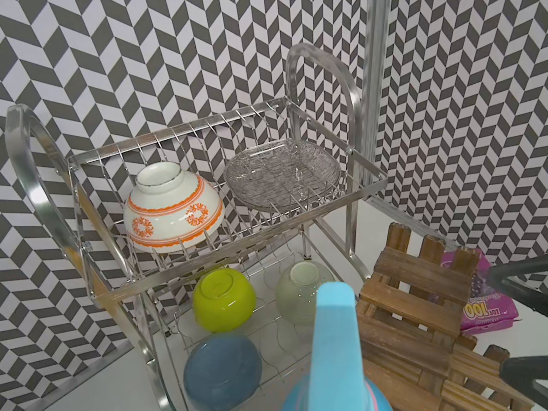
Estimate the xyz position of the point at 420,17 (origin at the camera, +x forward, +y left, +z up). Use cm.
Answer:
(59.3, -26.3, 30.9)

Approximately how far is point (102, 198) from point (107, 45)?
190mm

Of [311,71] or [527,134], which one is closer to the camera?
[527,134]

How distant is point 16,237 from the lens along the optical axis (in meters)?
0.455

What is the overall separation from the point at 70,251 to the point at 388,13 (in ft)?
2.102

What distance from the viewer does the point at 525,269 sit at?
26.0 cm

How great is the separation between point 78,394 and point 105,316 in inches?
4.92

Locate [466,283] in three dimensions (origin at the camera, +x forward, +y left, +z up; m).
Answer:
(0.311, -0.195, -0.074)

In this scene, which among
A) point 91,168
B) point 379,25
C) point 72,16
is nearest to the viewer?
point 72,16

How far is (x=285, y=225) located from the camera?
1.131 ft

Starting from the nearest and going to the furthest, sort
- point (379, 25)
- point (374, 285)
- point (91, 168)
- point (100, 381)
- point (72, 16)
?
point (374, 285) → point (72, 16) → point (91, 168) → point (100, 381) → point (379, 25)

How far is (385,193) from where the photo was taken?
33.31 inches

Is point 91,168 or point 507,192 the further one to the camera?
point 507,192

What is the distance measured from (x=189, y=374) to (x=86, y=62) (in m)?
0.395

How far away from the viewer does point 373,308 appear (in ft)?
1.029

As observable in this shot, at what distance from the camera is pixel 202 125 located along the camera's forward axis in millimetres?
543

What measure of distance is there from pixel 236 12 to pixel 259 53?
6.7 cm

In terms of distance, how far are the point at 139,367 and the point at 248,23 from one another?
1.845ft

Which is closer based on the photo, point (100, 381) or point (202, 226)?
point (202, 226)

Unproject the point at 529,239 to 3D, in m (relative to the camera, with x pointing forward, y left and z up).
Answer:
(0.595, -0.499, -0.061)

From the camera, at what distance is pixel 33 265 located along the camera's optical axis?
484 millimetres

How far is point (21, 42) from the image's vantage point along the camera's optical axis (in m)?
0.384

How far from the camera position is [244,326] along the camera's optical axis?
612 millimetres
